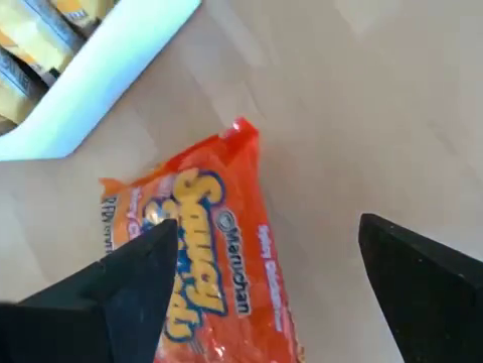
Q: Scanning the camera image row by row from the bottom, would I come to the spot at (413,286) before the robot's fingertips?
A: yes
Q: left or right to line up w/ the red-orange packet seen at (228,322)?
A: left
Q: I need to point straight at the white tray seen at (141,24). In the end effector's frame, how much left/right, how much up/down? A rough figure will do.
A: left: 6 cm, then up: 7 cm
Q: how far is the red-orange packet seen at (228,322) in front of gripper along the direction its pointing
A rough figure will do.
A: roughly 2 cm
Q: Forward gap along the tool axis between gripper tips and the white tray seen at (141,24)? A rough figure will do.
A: roughly 11 cm
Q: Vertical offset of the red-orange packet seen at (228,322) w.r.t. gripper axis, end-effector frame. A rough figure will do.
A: down: 6 cm
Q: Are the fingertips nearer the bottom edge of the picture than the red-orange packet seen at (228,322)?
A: no
